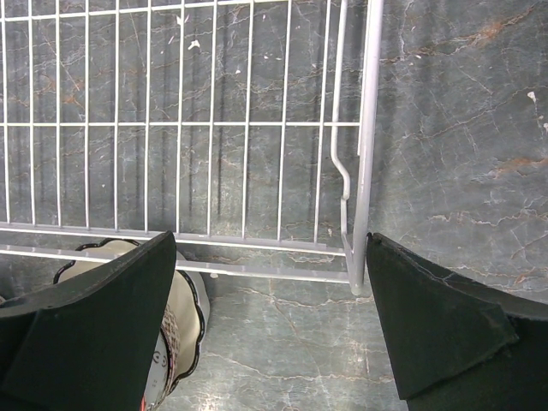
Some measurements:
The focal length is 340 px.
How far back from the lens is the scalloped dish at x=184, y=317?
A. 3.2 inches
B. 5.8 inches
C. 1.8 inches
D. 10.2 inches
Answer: D
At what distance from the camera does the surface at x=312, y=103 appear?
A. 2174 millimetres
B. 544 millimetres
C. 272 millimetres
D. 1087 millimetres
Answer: C
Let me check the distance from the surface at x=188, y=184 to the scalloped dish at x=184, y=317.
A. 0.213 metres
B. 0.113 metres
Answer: B
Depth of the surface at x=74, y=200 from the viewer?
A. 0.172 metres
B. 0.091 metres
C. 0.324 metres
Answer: C
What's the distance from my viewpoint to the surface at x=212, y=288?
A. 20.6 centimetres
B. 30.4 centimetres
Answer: B
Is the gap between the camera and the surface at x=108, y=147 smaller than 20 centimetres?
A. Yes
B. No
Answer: B
